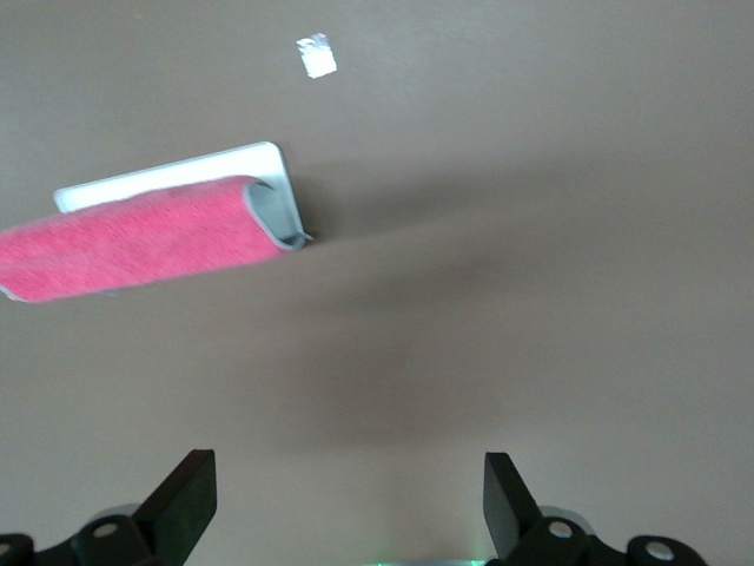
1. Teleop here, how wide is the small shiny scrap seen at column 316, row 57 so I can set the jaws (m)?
0.028 m.
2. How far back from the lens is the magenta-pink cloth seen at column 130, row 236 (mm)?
334 mm.
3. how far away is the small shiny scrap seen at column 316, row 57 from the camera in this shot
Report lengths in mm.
402 mm.
